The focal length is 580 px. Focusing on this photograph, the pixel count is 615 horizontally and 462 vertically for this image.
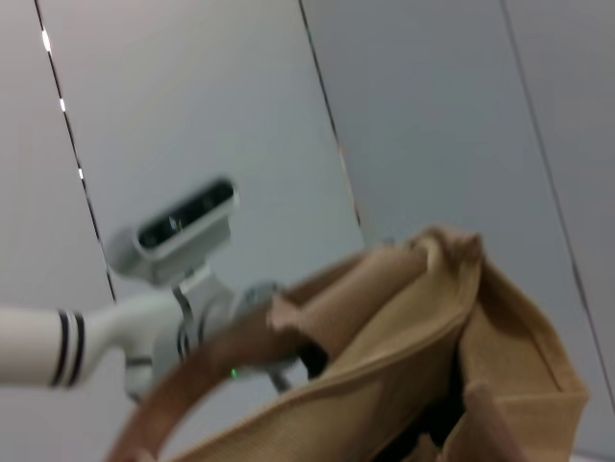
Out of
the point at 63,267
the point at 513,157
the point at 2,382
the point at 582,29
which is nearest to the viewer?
the point at 2,382

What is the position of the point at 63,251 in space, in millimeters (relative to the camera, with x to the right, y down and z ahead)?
(-345, 27, 810)

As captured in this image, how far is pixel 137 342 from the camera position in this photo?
0.433m

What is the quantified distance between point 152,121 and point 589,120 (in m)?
0.600

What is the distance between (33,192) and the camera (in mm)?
805

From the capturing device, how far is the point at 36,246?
796 mm

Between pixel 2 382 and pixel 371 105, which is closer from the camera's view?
pixel 2 382

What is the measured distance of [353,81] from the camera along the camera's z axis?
3.015ft

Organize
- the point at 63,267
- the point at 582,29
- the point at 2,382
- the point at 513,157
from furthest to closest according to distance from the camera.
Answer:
1. the point at 63,267
2. the point at 513,157
3. the point at 582,29
4. the point at 2,382

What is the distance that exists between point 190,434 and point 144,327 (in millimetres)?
469

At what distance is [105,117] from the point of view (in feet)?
2.809

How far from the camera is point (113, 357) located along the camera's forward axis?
0.824 meters

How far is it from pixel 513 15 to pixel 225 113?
0.467 metres

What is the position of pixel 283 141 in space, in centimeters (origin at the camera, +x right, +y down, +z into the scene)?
(-5.0, -15.1, 96.0)

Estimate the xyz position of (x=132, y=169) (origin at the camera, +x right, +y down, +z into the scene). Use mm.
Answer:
(-268, -92, 861)

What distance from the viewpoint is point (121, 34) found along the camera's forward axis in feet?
2.887

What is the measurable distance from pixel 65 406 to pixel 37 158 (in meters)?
0.341

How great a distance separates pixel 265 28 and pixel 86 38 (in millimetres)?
282

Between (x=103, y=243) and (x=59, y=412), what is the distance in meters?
0.234

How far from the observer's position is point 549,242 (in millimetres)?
659

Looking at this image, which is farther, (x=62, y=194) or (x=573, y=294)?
(x=62, y=194)

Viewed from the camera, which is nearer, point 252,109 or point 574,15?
point 574,15

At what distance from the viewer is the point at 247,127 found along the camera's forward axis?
3.082 ft
